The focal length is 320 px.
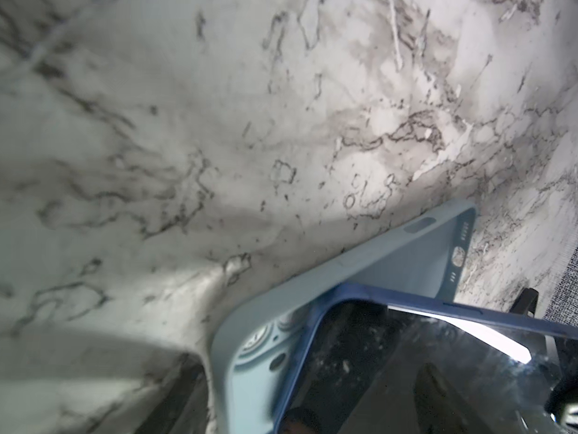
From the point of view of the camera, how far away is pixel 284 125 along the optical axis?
8.5 centimetres

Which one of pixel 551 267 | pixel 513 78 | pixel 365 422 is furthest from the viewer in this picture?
pixel 551 267

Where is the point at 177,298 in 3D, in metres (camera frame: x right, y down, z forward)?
(-0.029, 0.020, 0.085)

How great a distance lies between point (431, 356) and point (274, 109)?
0.106 metres

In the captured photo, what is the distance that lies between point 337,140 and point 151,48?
2.22 inches

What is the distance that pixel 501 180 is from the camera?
0.196 m

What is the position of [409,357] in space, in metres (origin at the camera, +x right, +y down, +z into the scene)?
(0.047, 0.050, 0.120)

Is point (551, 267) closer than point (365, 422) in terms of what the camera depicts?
No

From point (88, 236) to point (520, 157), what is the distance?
0.806ft

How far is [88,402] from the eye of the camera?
3.19 inches

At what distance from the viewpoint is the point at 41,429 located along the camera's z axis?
0.251ft

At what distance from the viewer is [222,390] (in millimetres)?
97

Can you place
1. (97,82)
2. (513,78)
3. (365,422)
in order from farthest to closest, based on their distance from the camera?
1. (513,78)
2. (365,422)
3. (97,82)

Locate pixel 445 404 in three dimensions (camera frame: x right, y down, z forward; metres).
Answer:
(0.038, 0.042, 0.075)

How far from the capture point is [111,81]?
0.060 meters

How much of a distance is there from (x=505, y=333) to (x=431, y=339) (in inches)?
1.32

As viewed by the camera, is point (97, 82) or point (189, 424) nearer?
point (97, 82)

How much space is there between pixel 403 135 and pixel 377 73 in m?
0.029

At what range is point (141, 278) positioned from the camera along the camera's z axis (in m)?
0.077

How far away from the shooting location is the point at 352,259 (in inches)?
4.63

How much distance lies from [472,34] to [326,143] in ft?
0.273

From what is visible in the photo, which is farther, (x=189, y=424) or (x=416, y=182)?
(x=416, y=182)

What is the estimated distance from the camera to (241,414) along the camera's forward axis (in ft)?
0.370
